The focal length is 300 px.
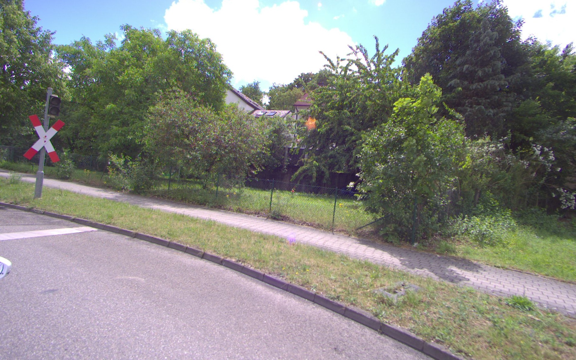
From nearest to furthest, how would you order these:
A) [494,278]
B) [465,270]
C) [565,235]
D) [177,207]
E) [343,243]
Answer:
[494,278] < [465,270] < [343,243] < [177,207] < [565,235]

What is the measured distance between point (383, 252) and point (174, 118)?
370 inches

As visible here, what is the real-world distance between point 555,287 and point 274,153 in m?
21.1

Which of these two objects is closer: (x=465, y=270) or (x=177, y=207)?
(x=465, y=270)

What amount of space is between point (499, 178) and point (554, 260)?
586 centimetres

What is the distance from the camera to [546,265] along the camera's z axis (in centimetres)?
698

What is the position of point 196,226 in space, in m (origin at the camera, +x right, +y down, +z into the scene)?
(-2.29, 0.92, 7.26)

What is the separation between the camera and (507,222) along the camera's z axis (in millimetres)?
11137

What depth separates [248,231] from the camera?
24.1ft

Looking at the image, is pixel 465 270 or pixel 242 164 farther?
pixel 242 164

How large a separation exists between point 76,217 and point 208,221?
3183mm

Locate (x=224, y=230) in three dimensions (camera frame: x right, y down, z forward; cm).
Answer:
(-157, 99, 721)

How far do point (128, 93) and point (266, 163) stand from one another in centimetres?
1270

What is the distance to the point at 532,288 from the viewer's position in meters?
5.41

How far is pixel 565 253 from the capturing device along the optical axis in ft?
27.9

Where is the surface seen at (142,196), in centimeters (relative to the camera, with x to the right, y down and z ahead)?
(-600, 33, 1212)

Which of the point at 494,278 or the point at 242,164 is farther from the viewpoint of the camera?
the point at 242,164

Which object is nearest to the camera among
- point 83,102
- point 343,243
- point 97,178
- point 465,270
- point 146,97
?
point 465,270

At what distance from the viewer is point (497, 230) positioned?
931 cm

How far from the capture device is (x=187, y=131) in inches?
472

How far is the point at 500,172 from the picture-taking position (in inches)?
503

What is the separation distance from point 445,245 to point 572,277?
8.17 ft

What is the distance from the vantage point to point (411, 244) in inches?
315
